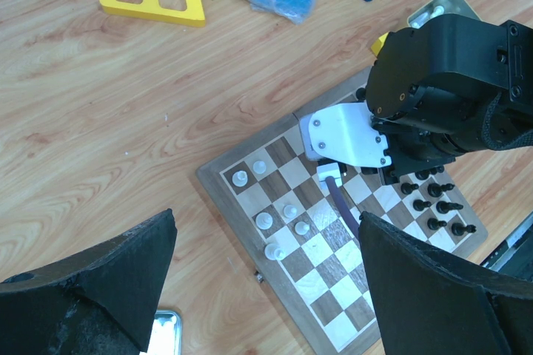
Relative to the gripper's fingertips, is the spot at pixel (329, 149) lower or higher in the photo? higher
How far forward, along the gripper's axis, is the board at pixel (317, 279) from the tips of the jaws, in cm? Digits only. 6.7
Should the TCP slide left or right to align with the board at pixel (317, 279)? right
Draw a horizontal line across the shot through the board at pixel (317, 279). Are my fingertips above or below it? above
